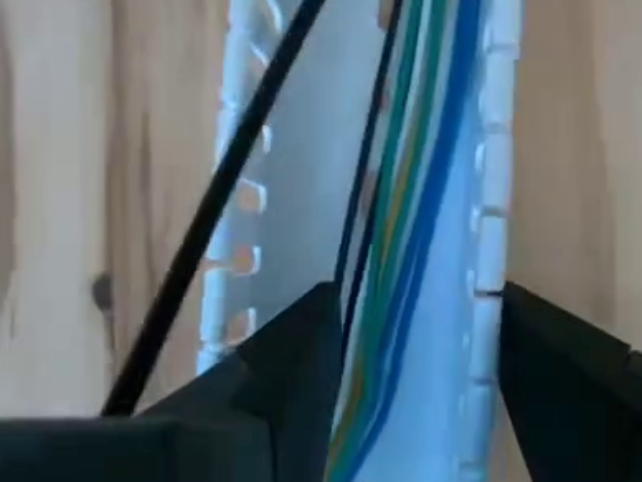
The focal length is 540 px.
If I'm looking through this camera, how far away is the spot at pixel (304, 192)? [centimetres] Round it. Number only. 14
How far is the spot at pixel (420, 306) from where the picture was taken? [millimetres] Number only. 130
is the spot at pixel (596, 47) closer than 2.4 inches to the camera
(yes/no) No.
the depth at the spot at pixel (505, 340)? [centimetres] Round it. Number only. 9
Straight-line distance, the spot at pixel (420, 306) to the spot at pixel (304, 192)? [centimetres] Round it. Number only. 4
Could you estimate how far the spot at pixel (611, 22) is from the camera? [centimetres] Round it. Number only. 13
